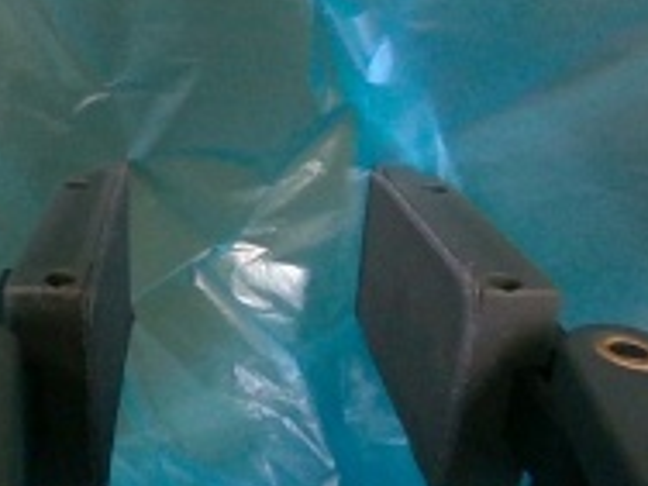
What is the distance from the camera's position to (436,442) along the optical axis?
87mm

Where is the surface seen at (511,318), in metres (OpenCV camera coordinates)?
(0.018, 0.007, 0.080)

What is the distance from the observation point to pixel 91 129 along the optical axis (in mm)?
188

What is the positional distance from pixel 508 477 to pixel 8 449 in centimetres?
5.4

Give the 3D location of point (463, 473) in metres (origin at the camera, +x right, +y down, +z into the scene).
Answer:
(0.014, 0.025, 0.086)

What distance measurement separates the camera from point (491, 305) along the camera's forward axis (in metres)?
0.079

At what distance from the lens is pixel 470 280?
0.264ft

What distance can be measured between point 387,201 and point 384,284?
1.1cm

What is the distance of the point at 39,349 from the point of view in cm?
7.3

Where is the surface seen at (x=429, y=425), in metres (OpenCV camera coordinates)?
(0.011, 0.020, 0.089)

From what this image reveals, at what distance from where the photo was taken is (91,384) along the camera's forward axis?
76mm

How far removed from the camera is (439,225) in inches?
3.62

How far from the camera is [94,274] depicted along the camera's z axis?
7.7cm

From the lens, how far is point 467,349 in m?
0.081
